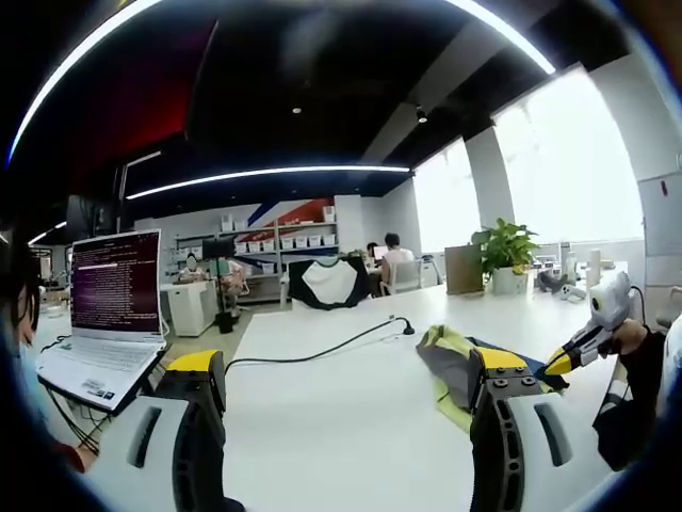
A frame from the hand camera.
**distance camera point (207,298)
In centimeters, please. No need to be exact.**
320 cm

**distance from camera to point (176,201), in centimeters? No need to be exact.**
440 cm

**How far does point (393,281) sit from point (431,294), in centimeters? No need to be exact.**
168 cm

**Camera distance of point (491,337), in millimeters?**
493 mm

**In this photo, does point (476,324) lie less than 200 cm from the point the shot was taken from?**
yes

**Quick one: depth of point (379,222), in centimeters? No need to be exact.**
579 cm

